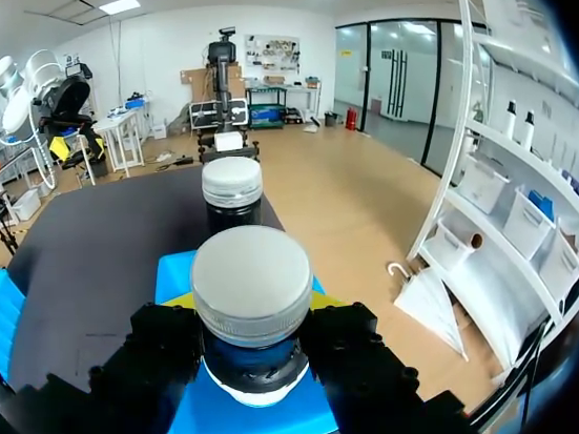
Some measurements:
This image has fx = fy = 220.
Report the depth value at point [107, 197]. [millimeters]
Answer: approx. 441 mm
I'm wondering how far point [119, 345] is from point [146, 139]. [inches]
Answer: approx. 153.3 in
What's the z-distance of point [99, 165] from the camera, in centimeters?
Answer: approx. 188.2 cm
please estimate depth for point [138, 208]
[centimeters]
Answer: approx. 41.8 cm
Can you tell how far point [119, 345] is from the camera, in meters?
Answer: approx. 0.185 m
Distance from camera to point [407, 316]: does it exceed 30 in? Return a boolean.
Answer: true
